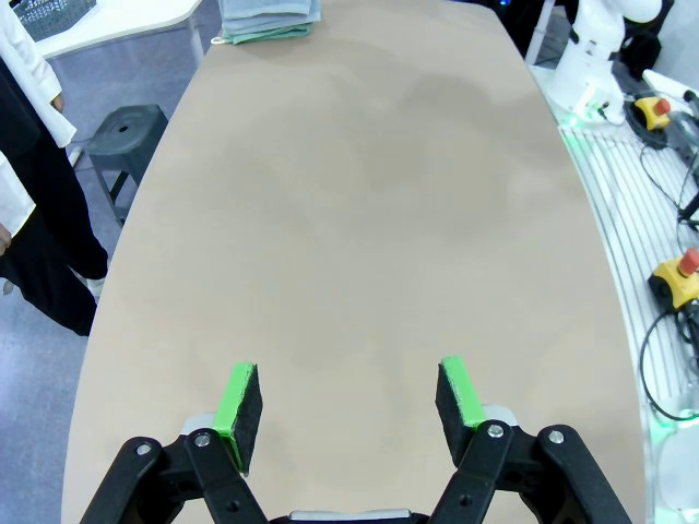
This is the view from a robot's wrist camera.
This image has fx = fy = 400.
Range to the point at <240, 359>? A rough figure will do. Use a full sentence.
The point at <240, 359> lies at roughly 0.36 metres from the camera.
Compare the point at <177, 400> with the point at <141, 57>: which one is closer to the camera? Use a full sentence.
Weighing the point at <177, 400> against the point at <141, 57> for camera distance, the nearer is the point at <177, 400>.
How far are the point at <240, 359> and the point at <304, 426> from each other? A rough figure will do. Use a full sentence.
The estimated distance from the point at <304, 426> to the point at <240, 359> is 0.09 metres.
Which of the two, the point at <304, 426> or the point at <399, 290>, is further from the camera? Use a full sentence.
Of the point at <304, 426> and the point at <399, 290>, the one sitting further away is the point at <399, 290>.
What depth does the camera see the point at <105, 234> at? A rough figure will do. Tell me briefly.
The point at <105, 234> is at a depth of 1.49 metres.
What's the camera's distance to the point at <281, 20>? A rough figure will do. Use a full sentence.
The camera is separated from the point at <281, 20> by 0.63 metres.
